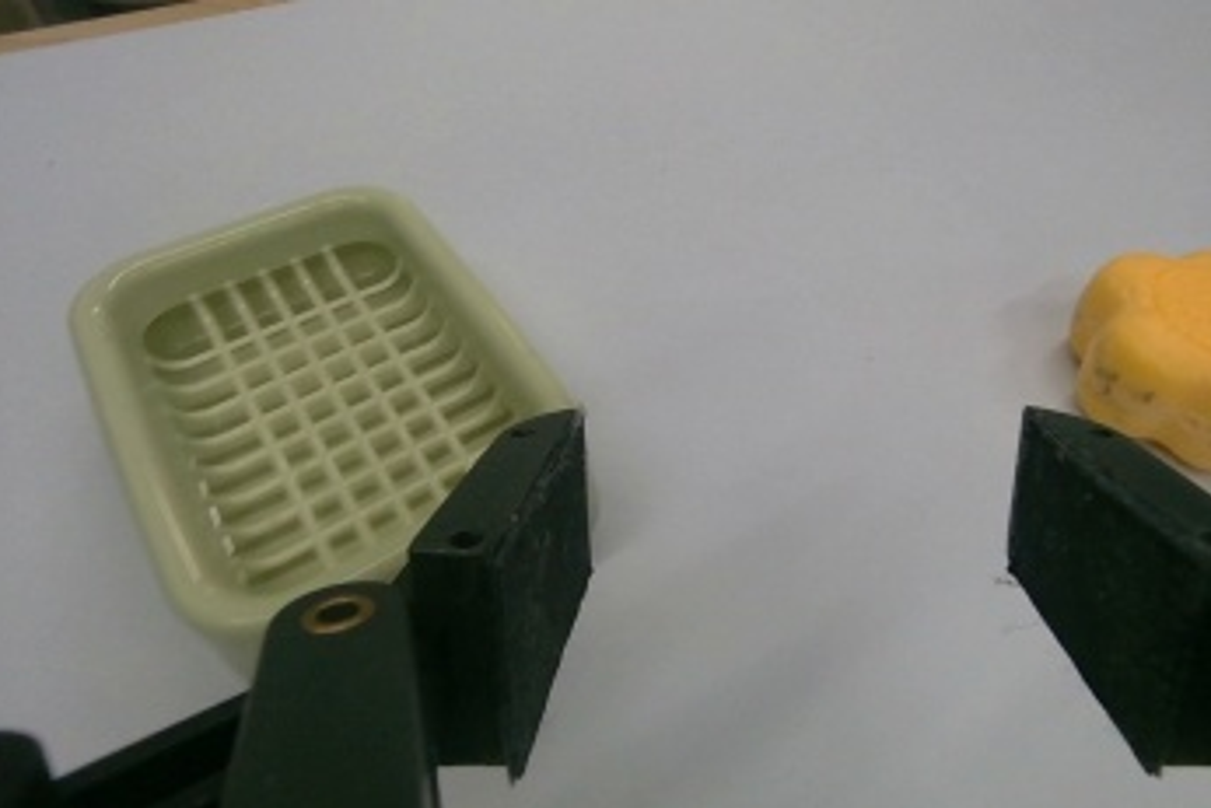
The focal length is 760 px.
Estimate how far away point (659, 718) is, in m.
0.159
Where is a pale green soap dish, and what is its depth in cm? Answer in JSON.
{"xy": [309, 365], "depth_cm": 19.1}
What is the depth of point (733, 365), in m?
0.222
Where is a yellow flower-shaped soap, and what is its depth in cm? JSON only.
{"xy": [1209, 358], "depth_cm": 18.8}
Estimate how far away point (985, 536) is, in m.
0.191
